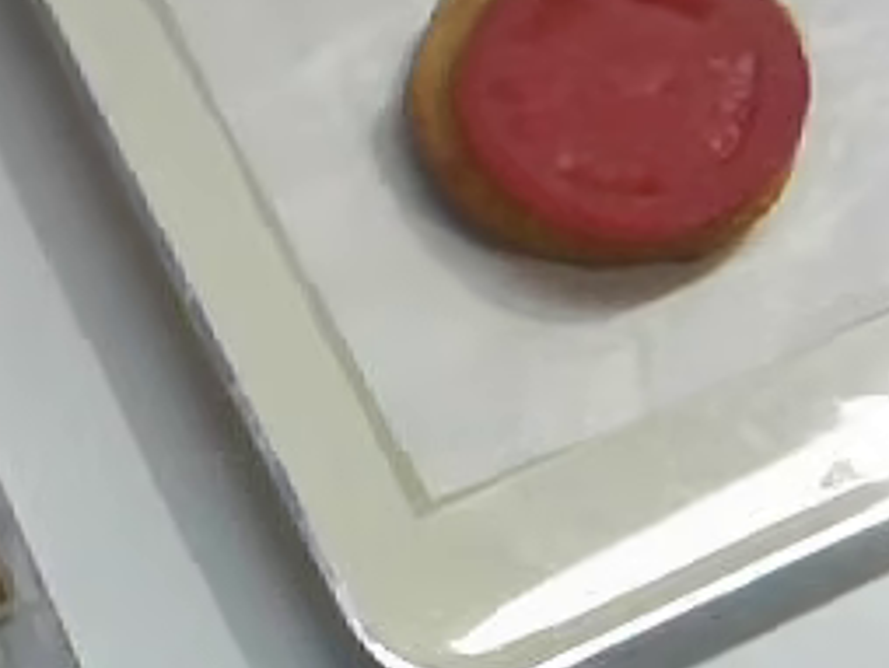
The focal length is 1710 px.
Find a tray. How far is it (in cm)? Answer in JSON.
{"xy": [481, 585], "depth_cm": 38.5}
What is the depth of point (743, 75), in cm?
40.9
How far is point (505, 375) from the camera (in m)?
0.404
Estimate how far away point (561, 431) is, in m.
0.400
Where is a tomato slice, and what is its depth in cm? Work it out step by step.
Location: (631, 78)
Edge pixels: (456, 94), (810, 94)
Span in the image = 810 - 456 = 354 px
True span ≈ 8.4 cm
Depth = focal length * true span / span in the image = 1710 * 8.4 / 354 = 40.6 cm
